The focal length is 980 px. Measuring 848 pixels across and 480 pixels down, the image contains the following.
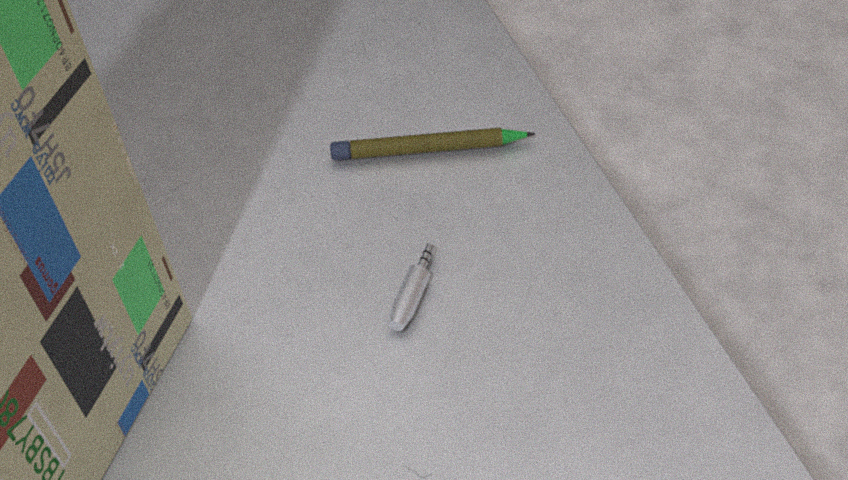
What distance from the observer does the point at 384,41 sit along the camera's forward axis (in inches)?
18.55

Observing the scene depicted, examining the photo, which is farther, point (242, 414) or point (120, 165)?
point (242, 414)

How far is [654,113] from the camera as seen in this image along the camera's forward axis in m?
1.342

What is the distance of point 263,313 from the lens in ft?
1.204

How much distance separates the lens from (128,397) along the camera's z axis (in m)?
0.332

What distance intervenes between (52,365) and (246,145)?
165 millimetres

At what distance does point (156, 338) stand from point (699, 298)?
0.889 metres

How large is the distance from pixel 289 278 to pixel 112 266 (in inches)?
3.32

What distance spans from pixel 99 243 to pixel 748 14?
1355 mm

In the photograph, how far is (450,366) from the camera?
34.7 cm

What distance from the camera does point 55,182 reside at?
0.889ft

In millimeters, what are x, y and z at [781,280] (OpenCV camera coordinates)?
(415, 47, 1141)

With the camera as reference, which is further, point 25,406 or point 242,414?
point 242,414

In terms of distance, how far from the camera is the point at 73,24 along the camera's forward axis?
265mm

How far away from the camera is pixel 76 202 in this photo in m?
0.282

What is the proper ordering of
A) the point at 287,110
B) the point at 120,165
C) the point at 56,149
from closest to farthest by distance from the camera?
the point at 56,149 < the point at 120,165 < the point at 287,110

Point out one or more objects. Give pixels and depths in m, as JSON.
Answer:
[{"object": "pen", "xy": [424, 143], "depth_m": 0.413}]

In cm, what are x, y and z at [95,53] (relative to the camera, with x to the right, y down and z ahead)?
(-16.0, -9.1, 47.9)
